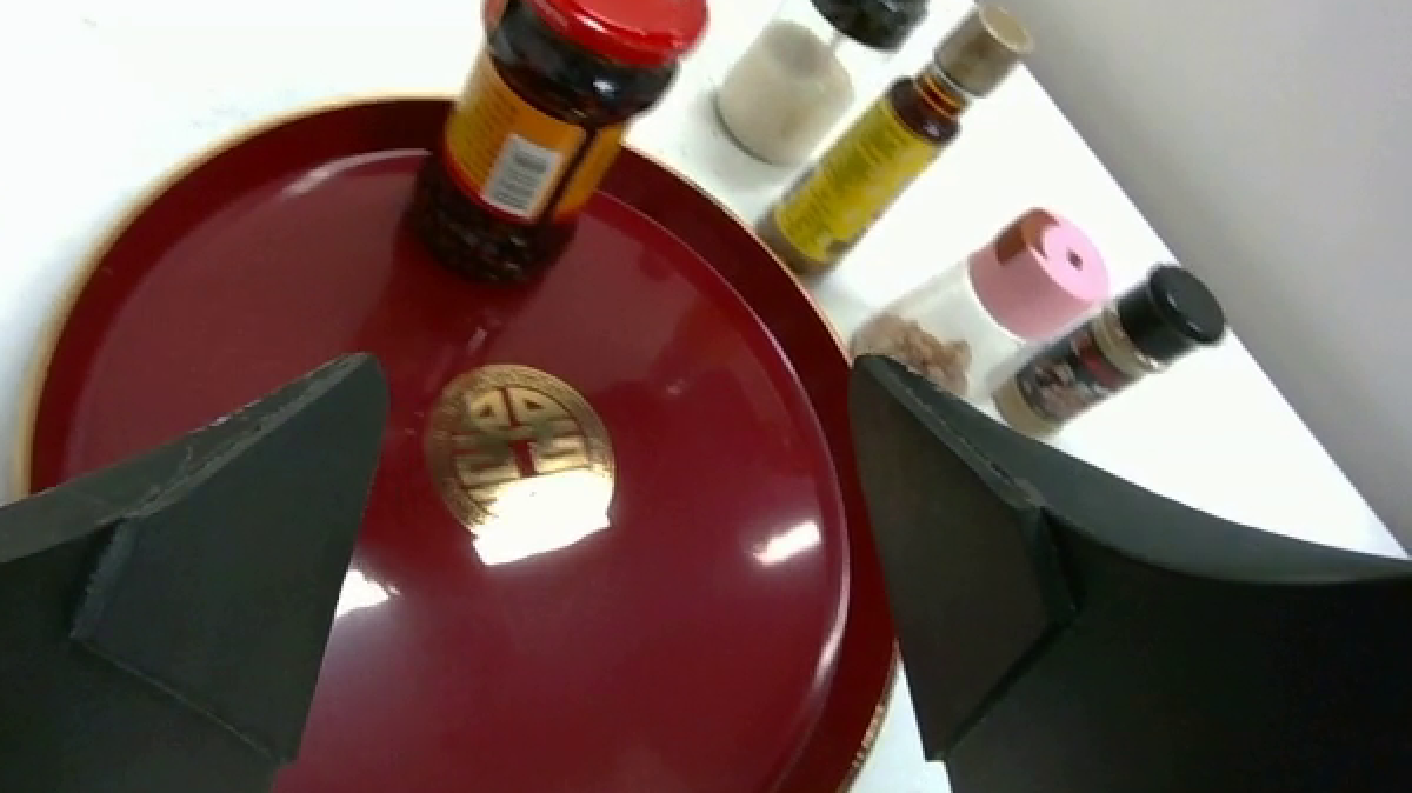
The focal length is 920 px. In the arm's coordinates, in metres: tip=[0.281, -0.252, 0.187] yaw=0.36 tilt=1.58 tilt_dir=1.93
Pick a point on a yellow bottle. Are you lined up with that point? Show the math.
Yellow bottle: pixel (874, 149)
Where the gripper would land if lowered vertically: (369, 672)
Error right in the image ≈ 0.157 m
Error up in the image ≈ 0.213 m
Image right, in the arm's axes = (cos(yaw), sin(yaw)) = (cos(0.36), sin(0.36)) = (0.936, 0.352)
Image up, in the arm's axes = (-sin(yaw), cos(yaw)) = (-0.352, 0.936)
Move = error right × image right + error up × image up = 0.157 × (0.936, 0.352) + 0.213 × (-0.352, 0.936) = (0.072, 0.255) m
Goal = tip + move = (0.281, -0.252) + (0.072, 0.255) = (0.353, 0.003) m
Distance to move = √(0.072² + 0.255²) = 0.265 m
Lined up (within 0.02 m)? 0.265 ≥ 0.02, so no
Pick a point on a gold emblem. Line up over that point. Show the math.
Gold emblem: pixel (516, 450)
Where the gripper would land if lowered vertically: (369, 672)
Error right in the image ≈ 0.037 m
Error up in the image ≈ 0.080 m
Image right, in the arm's axes = (cos(yaw), sin(yaw)) = (cos(0.36), sin(0.36)) = (0.936, 0.352)
Image up, in the arm's axes = (-sin(yaw), cos(yaw)) = (-0.352, 0.936)
Move = error right × image right + error up × image up = 0.037 × (0.936, 0.352) + 0.080 × (-0.352, 0.936) = (0.006, 0.088) m
Goal = tip + move = (0.281, -0.252) + (0.006, 0.088) = (0.287, -0.164) m
Distance to move = √(0.006² + 0.088²) = 0.088 m
Already lined up (within 0.02 m)? 0.088 ≥ 0.02, so no
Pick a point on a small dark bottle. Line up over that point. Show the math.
Small dark bottle: pixel (1107, 344)
Where the gripper would land if lowered vertically: (369, 672)
Error right in the image ≈ 0.290 m
Error up in the image ≈ 0.161 m
Image right, in the arm's axes = (cos(yaw), sin(yaw)) = (cos(0.36), sin(0.36)) = (0.936, 0.352)
Image up, in the arm's axes = (-sin(yaw), cos(yaw)) = (-0.352, 0.936)
Move = error right × image right + error up × image up = 0.290 × (0.936, 0.352) + 0.161 × (-0.352, 0.936) = (0.215, 0.253) m
Goal = tip + move = (0.281, -0.252) + (0.215, 0.253) = (0.496, 0.001) m
Distance to move = √(0.215² + 0.253²) = 0.332 m
Already lined up (within 0.02 m)? 0.332 ≥ 0.02, so no
